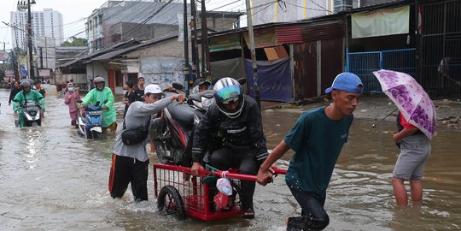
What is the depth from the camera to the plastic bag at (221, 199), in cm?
446.5
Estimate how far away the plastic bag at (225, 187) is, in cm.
414.5
